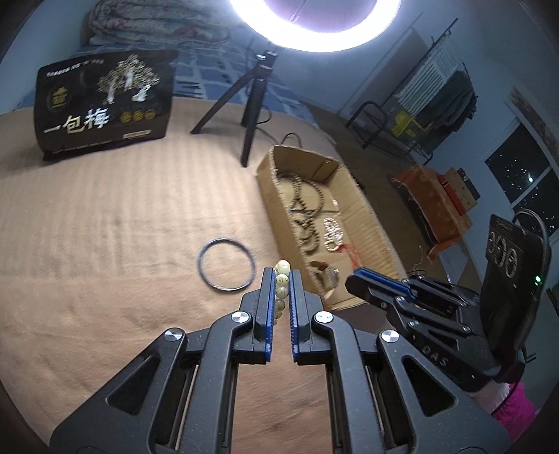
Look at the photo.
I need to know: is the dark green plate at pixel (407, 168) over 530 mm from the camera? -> I can't spot any dark green plate.
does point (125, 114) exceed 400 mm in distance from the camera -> No.
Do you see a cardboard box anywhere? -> Yes.
